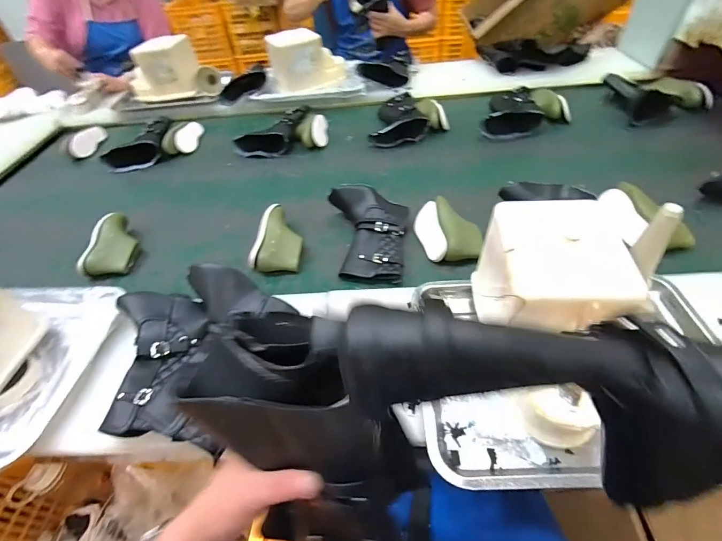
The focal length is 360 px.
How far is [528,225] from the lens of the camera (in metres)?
0.420

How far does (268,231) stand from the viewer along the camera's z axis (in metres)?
0.741

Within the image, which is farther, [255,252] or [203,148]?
[203,148]

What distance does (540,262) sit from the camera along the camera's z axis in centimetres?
38.9

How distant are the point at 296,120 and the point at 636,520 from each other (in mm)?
1176

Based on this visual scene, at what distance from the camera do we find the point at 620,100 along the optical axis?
1.095 meters

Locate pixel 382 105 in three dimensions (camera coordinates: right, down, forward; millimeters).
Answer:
(70, -533, 1169)

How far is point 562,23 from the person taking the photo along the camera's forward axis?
1.480m

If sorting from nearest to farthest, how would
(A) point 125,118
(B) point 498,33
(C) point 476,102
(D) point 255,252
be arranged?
(D) point 255,252
(C) point 476,102
(A) point 125,118
(B) point 498,33

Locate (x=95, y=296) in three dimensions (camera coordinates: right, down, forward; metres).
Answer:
(-0.465, 0.046, 0.637)

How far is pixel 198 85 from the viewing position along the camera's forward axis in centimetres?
132.9

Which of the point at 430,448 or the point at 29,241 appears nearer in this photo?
the point at 430,448

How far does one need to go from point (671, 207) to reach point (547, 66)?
3.369 feet

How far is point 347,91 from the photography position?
1.196m

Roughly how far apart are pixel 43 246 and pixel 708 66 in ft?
5.980

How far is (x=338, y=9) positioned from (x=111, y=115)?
37.09 inches

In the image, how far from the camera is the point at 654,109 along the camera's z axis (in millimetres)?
1014

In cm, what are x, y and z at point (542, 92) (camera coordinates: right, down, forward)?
(52.5, -51.7, 105.2)

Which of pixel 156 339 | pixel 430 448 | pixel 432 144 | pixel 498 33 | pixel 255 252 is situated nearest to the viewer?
pixel 430 448

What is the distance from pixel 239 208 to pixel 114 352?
42.2cm

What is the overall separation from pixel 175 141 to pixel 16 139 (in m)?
0.564

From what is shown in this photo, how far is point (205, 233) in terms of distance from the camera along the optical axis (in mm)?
810

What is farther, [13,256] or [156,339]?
[13,256]
